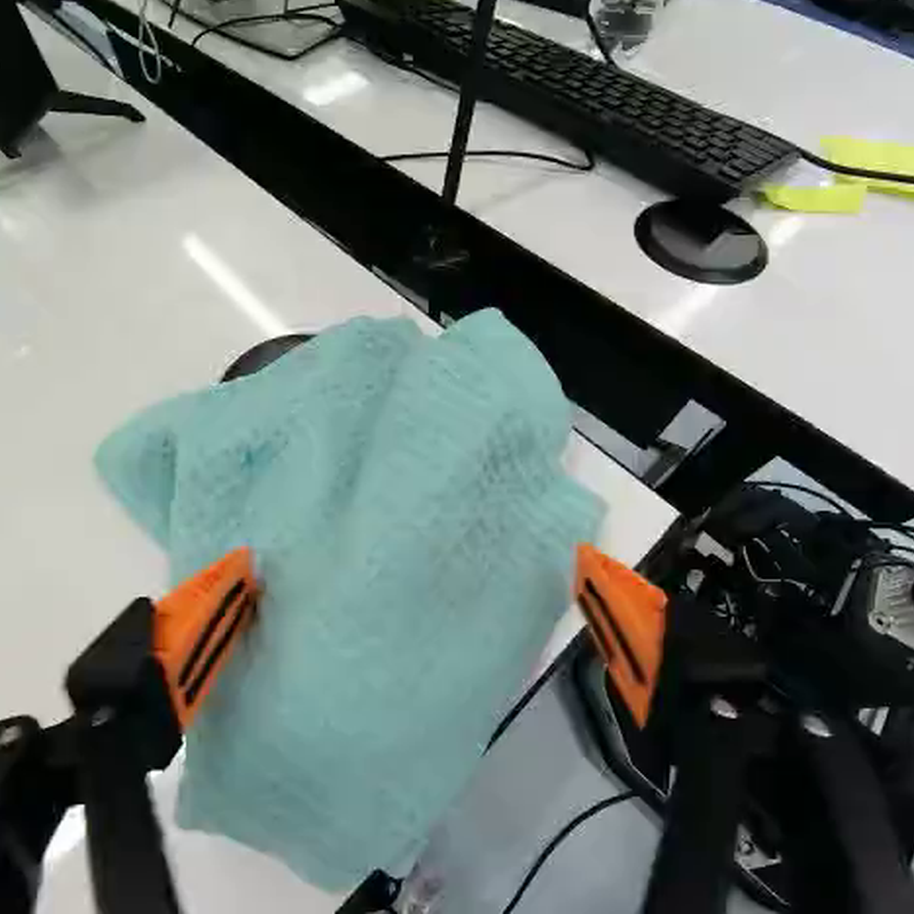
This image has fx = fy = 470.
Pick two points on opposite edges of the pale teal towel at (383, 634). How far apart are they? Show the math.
Actual size: about 21.0 cm
Endpoints: (316, 339), (428, 831)
Size in pixels = sqrt((428 - 316)^2 + (831 - 339)^2) = 505 px
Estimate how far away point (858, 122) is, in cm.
42.5
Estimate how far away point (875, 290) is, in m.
0.306
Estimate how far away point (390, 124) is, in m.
0.391
